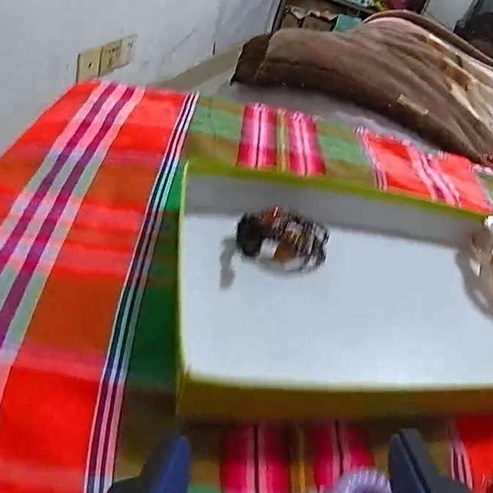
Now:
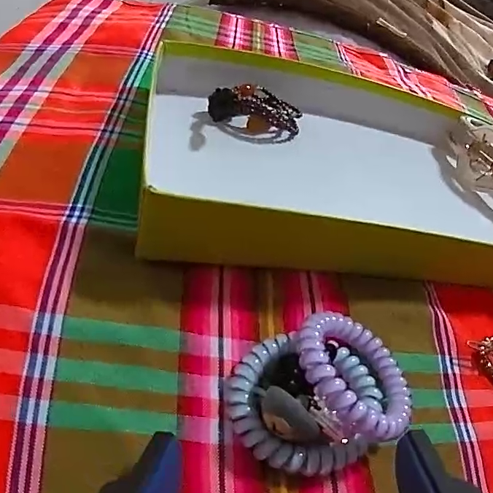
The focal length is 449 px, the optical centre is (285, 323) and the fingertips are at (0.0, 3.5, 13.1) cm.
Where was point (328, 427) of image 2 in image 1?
out of view
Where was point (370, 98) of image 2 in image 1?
[394, 208]
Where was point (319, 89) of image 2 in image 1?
[345, 204]
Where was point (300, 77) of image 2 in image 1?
[325, 193]
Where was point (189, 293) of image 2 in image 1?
[227, 452]
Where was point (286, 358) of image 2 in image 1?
out of view
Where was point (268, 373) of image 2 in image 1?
out of view
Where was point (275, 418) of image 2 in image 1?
out of view
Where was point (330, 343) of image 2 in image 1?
out of view
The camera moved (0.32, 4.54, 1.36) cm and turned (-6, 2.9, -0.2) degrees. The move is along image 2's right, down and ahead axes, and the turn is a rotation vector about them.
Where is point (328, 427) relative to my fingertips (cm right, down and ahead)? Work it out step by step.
Same point in image 1: out of view, so can't triangulate
Depth by eye ≈ 13.3 cm
Right of the camera = (x - centre x) · depth / focal length = (328 - 285) · 13.3 / 449 = 1.3 cm
Down from the camera = (y - centre y) · depth / focal length = (427 - 323) · 13.3 / 449 = 3.1 cm
From the fingertips = (right, down, depth) - fingertips = (1.3, 3.1, 13.3) - (0.0, 3.5, 13.1) = (1.3, -0.4, 0.2) cm
Between the fingers? yes
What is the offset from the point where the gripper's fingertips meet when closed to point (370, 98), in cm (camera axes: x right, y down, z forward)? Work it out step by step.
Same point in image 1: (394, 208)
Lens distortion: too large to triangulate
Depth by eye ≈ 27.6 cm
Right of the camera ≈ 5.8 cm
Down from the camera ≈ -15.5 cm
From the fingertips = (right, down, depth) - fingertips = (5.8, -15.5, 27.6) - (0.0, 3.5, 13.1) = (5.8, -19.0, 14.5) cm
Between the fingers? no
